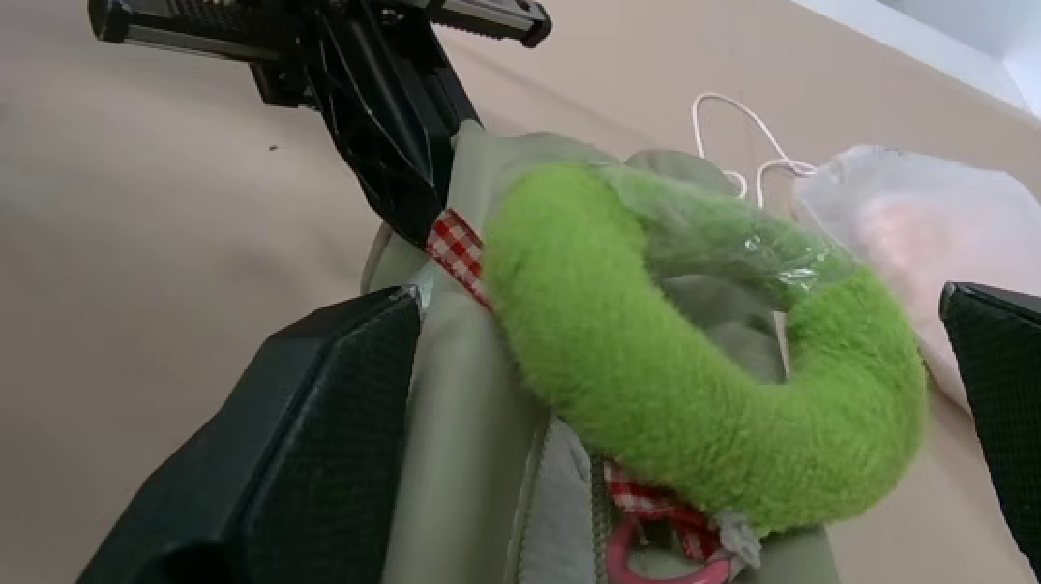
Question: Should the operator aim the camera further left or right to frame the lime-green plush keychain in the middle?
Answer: right

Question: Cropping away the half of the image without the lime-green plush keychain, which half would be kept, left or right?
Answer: right

